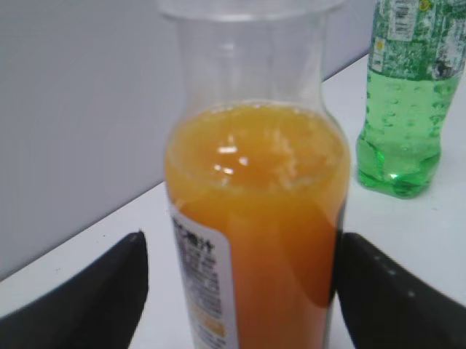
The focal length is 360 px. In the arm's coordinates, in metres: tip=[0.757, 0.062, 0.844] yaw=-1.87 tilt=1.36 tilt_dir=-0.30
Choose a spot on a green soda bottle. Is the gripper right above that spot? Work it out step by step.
Green soda bottle: at (418, 47)
Where the gripper would land: below the picture
Offset right in the picture ≈ 0.109 m
Offset up in the picture ≈ 0.141 m
Picture right, in the arm's axes = (cos(yaw), sin(yaw)) = (cos(-1.87), sin(-1.87)) = (-0.295, -0.956)
Picture up, in the arm's axes = (-sin(yaw), cos(yaw)) = (0.956, -0.295)
Move = offset right × picture right + offset up × picture up = 0.109 × (-0.295, -0.956) + 0.141 × (0.956, -0.295) = (0.103, -0.146) m
Goal = tip + move = (0.757, 0.062) + (0.103, -0.146) = (0.860, -0.084) m
Length of the move = √(0.103² + (-0.146)²) = 0.179 m
Lined up (within 0.02 m)? 0.179 ≥ 0.02, so no
